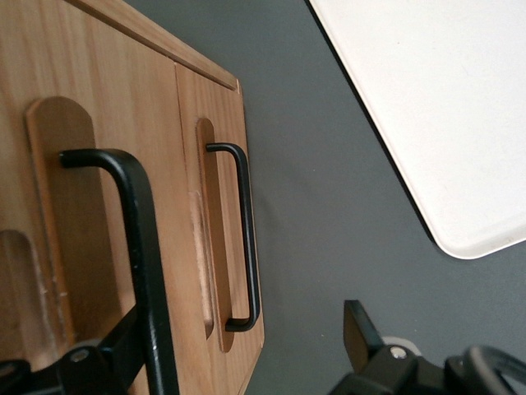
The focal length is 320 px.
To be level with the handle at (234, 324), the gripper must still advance 12 centimetres.
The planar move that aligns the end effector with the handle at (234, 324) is 2 centimetres to the left and 8 centimetres down.
